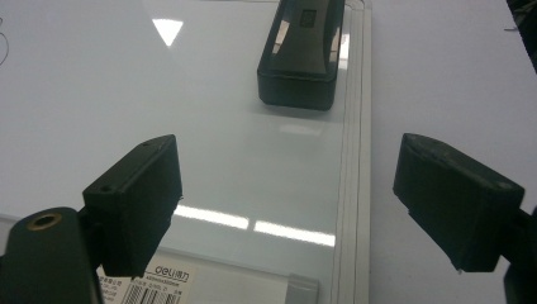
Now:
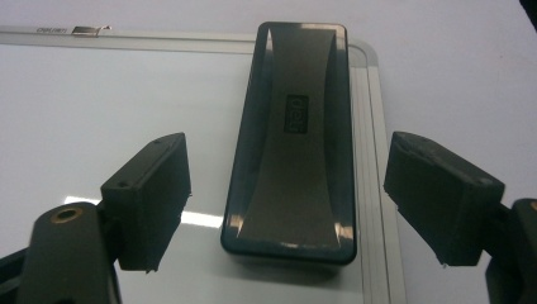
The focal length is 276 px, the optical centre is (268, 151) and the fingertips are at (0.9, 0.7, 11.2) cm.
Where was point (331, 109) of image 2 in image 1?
[330, 22]
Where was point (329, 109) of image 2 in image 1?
[329, 21]
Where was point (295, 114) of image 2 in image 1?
[307, 18]
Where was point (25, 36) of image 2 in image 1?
out of view
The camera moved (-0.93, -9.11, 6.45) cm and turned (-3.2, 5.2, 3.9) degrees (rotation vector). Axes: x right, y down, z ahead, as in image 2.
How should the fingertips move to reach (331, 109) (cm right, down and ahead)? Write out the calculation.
Match in image 1: (330, 22)
Lens distortion: small
Without the rotation = (330, 22) rotated by (3.2, -5.2, -3.9) degrees = (296, 2)
Parallax in y = 2 − 109 = -107 px
Pixels from centre = 2 − 151 = -149 px
Depth = (focal length × move down − pixels from centre × move ahead) ÷ parallax = (276 × (-9.11) − (-149) × 6.45) ÷ (-107) = (-2514.36 − (-961.05)) ÷ (-107) = -1553.31 ÷ (-107) = 14.5 cm
Right of the camera = (x − centre x) × depth ÷ focal length = (331 − 268) × 14.5 ÷ 276 = 3.3 cm
Down from the camera = (y − centre y) × depth ÷ focal length = (109 − 151) × 14.5 ÷ 276 = -2.2 cm
From the fingertips = (right, down, depth) − fingertips = (3.3, -2.2, 14.5) − (0.9, 0.7, 11.2) = (2.4, -2.9, 3.3) cm
Is that point where the fingertips would close? no
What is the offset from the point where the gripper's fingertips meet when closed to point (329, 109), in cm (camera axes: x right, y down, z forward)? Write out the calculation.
Match in image 1: (329, 21)
Lens distortion: small
Without the rotation = (329, 21) rotated by (3.2, -5.2, -3.9) degrees = (295, 1)
Parallax in y = 1 − 109 = -108 px
Pixels from centre = 1 − 151 = -150 px
Depth = (focal length × move down − pixels from centre × move ahead) ÷ parallax = (276 × (-9.11) − (-150) × 6.45) ÷ (-108) = (-2514.36 − (-967.5)) ÷ (-108) = -1546.86 ÷ (-108) = 14.3 cm
Right of the camera = (x − centre x) × depth ÷ focal length = (329 − 268) × 14.3 ÷ 276 = 3.2 cm
Down from the camera = (y − centre y) × depth ÷ focal length = (109 − 151) × 14.3 ÷ 276 = -2.2 cm
From the fingertips = (right, down, depth) − fingertips = (3.2, -2.2, 14.3) − (0.9, 0.7, 11.2) = (2.3, -2.9, 3.1) cm
Is that point where the fingertips would close? no
